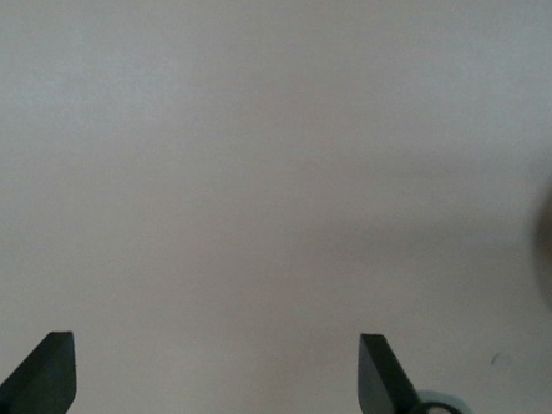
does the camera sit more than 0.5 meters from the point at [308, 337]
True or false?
True
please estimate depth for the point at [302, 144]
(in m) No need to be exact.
0.61 meters
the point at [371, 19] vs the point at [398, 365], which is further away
The point at [371, 19]
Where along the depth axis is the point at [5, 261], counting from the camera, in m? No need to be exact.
0.63 meters
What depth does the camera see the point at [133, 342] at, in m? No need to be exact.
0.65 meters
